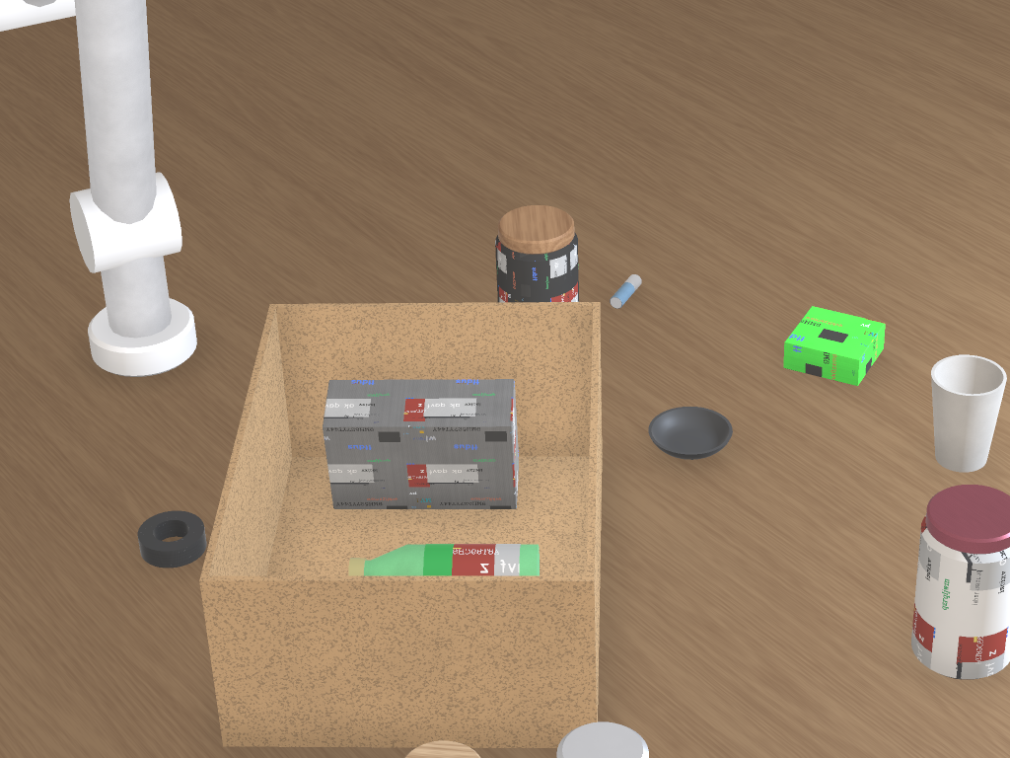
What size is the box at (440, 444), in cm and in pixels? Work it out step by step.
Real span ≈ 17.2 cm
Edges: (324, 444), (517, 444)
Apparent span = 517 - 324 = 193 px
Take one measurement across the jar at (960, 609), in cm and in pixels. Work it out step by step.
Real span ≈ 15.9 cm
Edges: (960, 485), (960, 678)
Apparent span = 678 - 485 = 193 px
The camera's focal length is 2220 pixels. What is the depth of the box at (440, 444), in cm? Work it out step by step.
Depth = focal length * real span / apparent span = 2220 * 17.2 / 193 = 197.8 cm
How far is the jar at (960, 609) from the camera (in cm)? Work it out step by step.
Depth = focal length * real span / apparent span = 2220 * 15.9 / 193 = 182.9 cm
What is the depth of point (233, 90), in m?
2.78
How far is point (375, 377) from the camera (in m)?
2.05
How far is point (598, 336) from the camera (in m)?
1.96
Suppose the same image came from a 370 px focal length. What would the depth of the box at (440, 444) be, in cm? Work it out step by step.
Depth = focal length * real span / apparent span = 370 * 17.2 / 193 = 33.0 cm
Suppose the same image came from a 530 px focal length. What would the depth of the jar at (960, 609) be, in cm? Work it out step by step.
Depth = focal length * real span / apparent span = 530 * 15.9 / 193 = 43.7 cm
